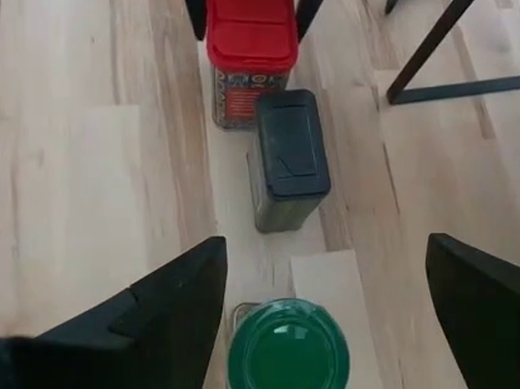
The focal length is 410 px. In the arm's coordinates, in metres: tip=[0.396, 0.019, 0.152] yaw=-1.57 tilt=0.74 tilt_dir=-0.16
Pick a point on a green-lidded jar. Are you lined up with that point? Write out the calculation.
Green-lidded jar: pixel (287, 360)
Spot straight below the gripper: (271, 305)
Error right in the image ≈ -0.004 m
Error up in the image ≈ -0.028 m
Image right, in the arm's axes = (cos(yaw), sin(yaw)) = (cos(-1.57), sin(-1.57)) = (0.001, -1.000)
Image up, in the arm's axes = (-sin(yaw), cos(yaw)) = (1.000, 0.001)
Move = error right · image right + error up · image up = -0.004 · (0.001, -1.000) + (-0.028) · (1.000, 0.001) = (-0.028, 0.004) m
New position = tip + move = (0.396, 0.019) + (-0.028, 0.004) = (0.368, 0.023) m
Distance to move = √((-0.028)² + 0.004²) = 0.028 m
Lined up (within 0.02 m)? 0.028 ≥ 0.02, so no
